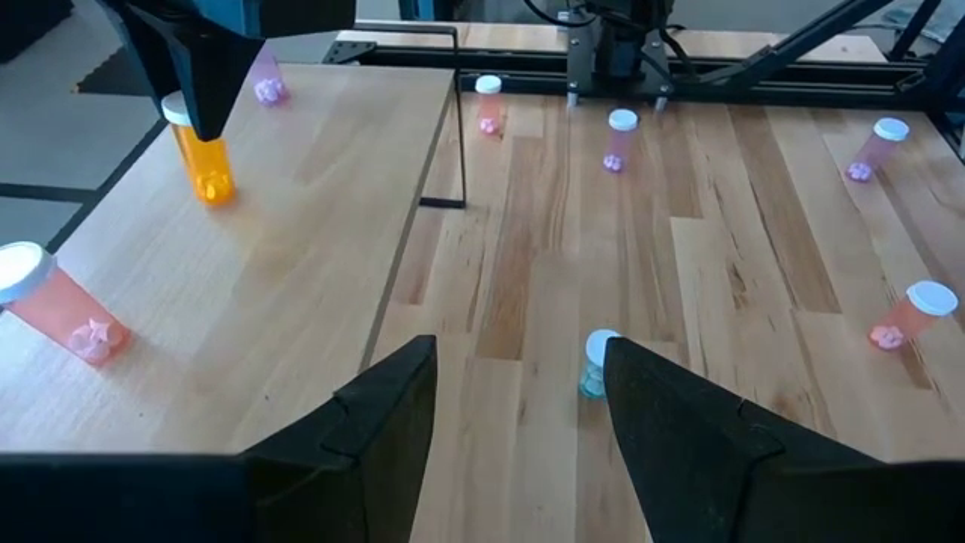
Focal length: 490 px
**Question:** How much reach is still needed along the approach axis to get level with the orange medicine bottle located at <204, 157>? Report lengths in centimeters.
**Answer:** 19.4 cm

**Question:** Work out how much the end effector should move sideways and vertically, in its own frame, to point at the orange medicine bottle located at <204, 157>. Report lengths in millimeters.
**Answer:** 176 mm left and 23 mm up

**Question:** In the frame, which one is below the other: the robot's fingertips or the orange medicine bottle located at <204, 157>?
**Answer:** the robot's fingertips

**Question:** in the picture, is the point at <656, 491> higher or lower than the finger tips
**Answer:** lower

